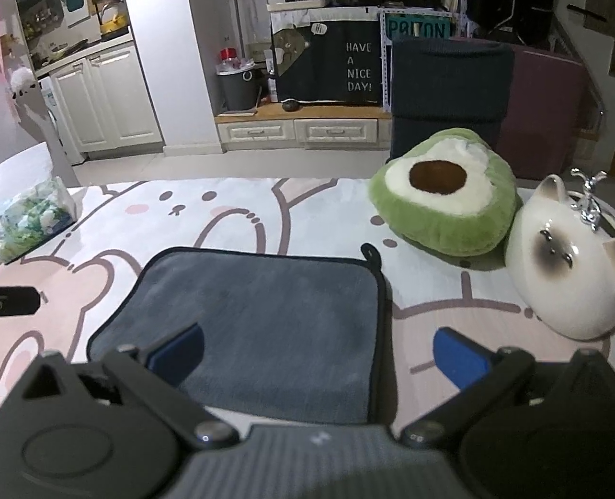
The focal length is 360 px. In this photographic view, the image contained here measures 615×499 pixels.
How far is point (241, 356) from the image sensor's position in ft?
1.03

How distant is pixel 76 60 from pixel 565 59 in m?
2.95

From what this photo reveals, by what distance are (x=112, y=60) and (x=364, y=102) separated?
1649mm

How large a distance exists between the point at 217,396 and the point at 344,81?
1908 millimetres

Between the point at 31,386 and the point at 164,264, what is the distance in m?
0.38

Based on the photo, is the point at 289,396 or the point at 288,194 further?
the point at 288,194

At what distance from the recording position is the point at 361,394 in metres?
0.26

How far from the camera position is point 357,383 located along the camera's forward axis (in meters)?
0.27

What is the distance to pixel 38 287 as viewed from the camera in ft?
1.41

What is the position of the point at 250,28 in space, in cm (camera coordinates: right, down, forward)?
(-38.6, -145.8, 200.8)

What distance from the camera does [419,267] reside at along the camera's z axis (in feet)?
1.27

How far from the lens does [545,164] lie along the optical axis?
1596mm

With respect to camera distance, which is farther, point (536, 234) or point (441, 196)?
point (441, 196)

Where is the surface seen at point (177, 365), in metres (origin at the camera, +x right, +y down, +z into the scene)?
(-0.043, 0.038, 0.107)

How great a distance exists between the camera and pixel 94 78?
6.317ft

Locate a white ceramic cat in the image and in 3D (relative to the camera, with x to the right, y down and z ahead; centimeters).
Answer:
[569, 266], at (24.1, 1.6, 26.4)

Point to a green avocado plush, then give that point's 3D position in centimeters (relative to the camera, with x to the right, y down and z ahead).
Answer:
[445,204], at (14.1, -4.6, 34.5)

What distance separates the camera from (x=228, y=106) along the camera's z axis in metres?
2.06

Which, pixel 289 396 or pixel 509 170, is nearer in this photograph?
pixel 289 396
